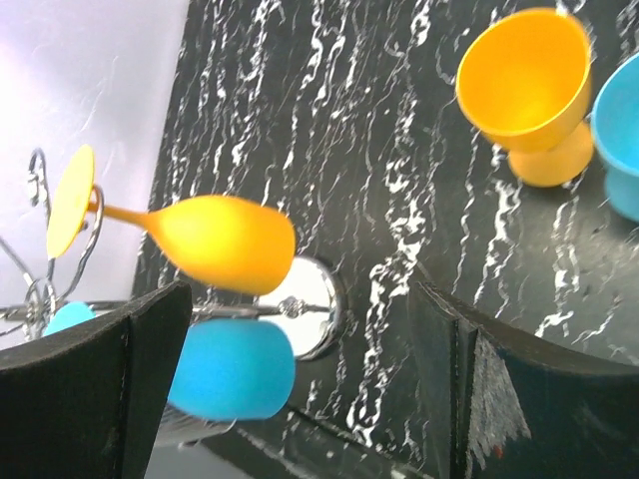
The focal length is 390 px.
camera range to the spot at (82, 125)	74.0 cm
camera-to-spot at (103, 71) distance	75.3 cm
the spot at (560, 28) to the spot at (329, 261) dist	35.3 cm
depth offset the spot at (70, 30) relative to the spot at (560, 28)	44.5 cm
the spot at (299, 161) distance from lens	58.8 cm
the spot at (329, 261) depth value	53.1 cm
lens-to-spot at (272, 270) distance	33.4 cm
the spot at (82, 125) distance from the spot at (272, 270)	62.9 cm
